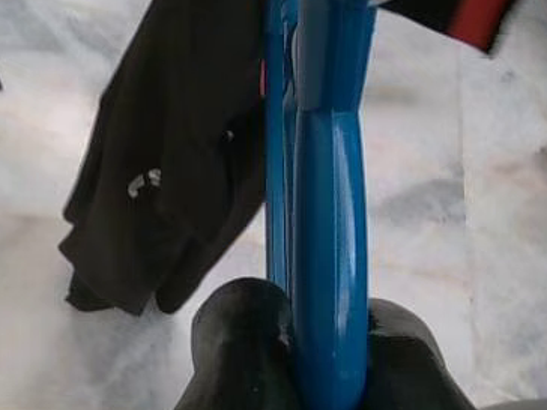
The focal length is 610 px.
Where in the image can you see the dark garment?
[166,174]

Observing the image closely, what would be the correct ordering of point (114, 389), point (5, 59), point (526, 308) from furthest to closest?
point (526, 308) → point (5, 59) → point (114, 389)

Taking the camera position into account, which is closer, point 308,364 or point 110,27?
point 308,364

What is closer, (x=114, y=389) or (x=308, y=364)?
(x=308, y=364)

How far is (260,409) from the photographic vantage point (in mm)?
63

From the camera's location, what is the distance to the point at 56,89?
2.829 ft

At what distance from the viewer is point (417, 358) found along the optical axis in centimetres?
7.2

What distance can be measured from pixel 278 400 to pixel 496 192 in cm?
109.9

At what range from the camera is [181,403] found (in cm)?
7.1

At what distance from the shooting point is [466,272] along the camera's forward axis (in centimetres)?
99.8

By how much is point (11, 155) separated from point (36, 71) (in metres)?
0.141

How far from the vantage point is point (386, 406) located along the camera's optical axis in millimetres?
65

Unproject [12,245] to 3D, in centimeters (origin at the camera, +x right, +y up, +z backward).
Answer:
(-33.0, -5.2, -75.0)

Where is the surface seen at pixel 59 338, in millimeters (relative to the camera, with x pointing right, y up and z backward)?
(-264, -165, -725)

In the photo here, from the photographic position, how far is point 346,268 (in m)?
0.070

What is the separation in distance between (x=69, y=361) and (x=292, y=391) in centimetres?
72.1

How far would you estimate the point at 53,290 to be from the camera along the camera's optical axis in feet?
2.444
